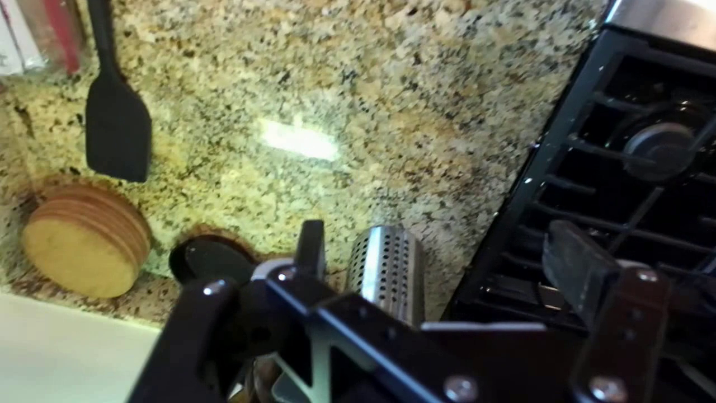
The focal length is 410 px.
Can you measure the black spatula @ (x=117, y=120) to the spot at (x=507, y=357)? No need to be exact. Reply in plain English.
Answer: 0.65 m
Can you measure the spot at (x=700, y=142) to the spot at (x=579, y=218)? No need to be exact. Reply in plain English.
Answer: 0.16 m
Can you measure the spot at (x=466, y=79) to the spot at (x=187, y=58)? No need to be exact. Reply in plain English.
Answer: 0.36 m
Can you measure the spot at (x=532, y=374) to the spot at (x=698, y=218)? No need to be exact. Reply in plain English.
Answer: 0.63 m
